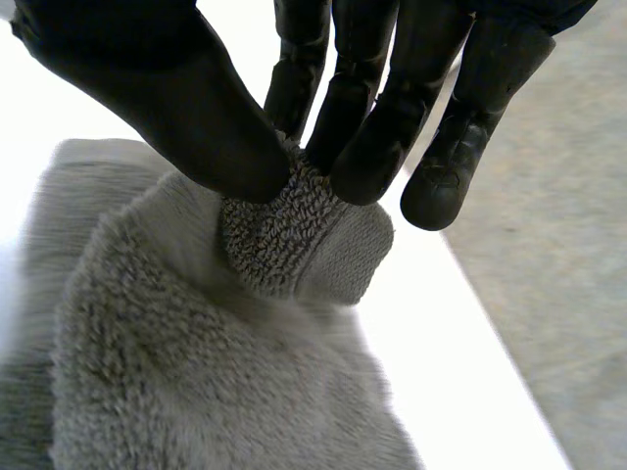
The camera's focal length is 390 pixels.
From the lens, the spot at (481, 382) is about 418 mm away.
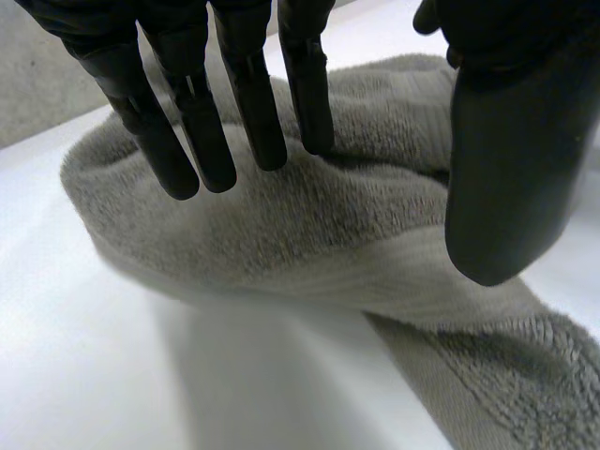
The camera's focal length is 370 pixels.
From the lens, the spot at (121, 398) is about 197 mm away.
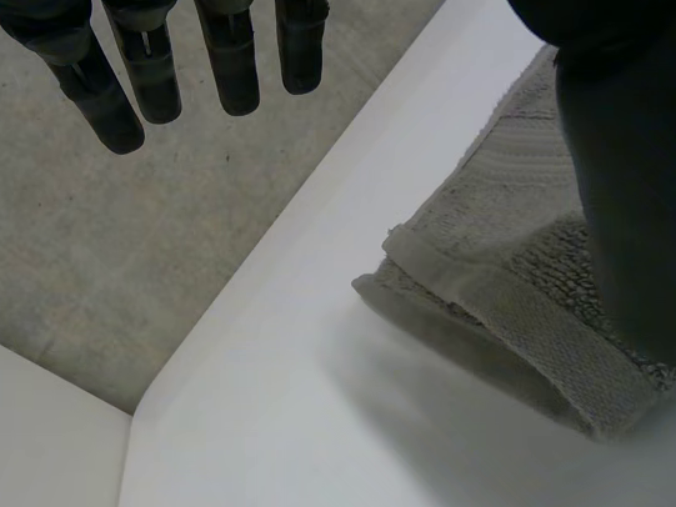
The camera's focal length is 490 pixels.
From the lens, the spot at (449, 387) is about 197 mm away.
